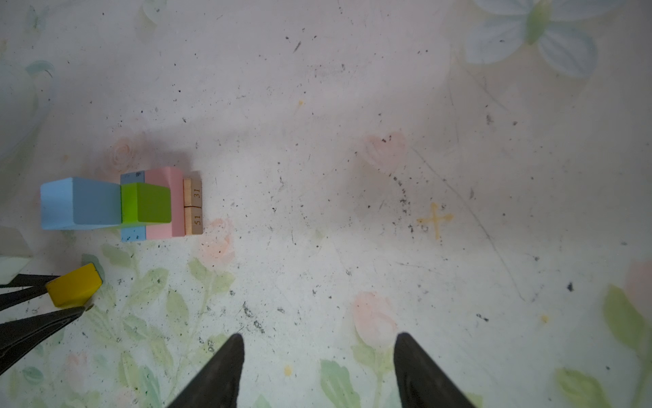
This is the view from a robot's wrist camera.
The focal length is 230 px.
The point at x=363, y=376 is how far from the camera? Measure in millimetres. Roughly 187 mm.
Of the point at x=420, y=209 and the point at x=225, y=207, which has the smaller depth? It's the point at x=420, y=209.
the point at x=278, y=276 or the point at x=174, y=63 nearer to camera The point at x=278, y=276 is the nearer one.
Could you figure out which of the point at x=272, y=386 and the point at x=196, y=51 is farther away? The point at x=196, y=51 sits farther back.
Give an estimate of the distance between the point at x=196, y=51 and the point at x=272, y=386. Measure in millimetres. About 317 mm apart.
